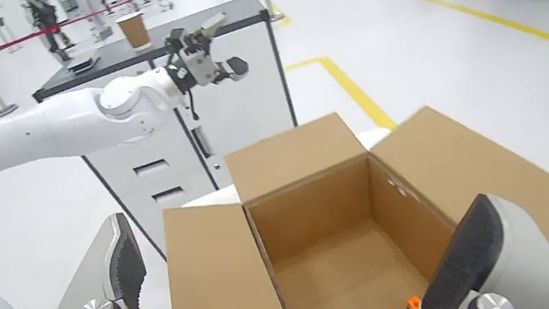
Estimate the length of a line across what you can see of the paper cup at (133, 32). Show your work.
True size: about 9.7 cm
Edge pixels: (128, 14), (139, 49)
Size in the image = sqrt((139 - 128)^2 + (49 - 14)^2) = 37 px
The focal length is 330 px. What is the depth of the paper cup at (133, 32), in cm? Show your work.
Depth = focal length * true size / size in the image = 330 * 9.7 / 37 = 86.5 cm
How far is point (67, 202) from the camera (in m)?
2.105
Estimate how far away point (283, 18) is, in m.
3.677
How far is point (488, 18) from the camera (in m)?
2.744
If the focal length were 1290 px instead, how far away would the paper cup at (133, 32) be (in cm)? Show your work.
Depth = focal length * true size / size in the image = 1290 * 9.7 / 37 = 338.2 cm
